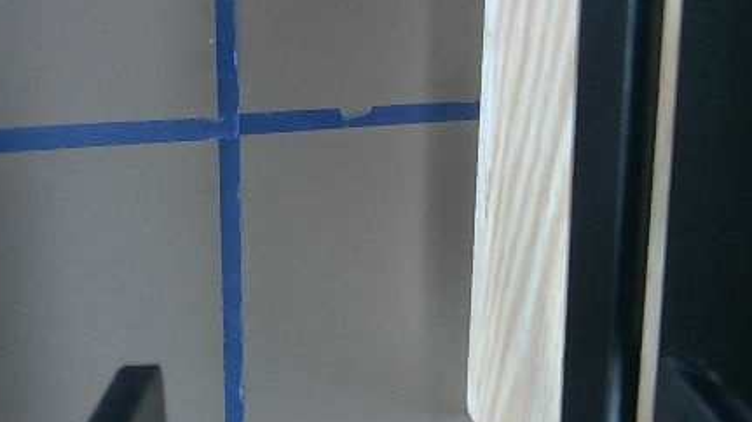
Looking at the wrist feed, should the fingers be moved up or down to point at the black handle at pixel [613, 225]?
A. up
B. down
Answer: A
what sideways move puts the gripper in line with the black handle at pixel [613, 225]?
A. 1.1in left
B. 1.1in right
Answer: B
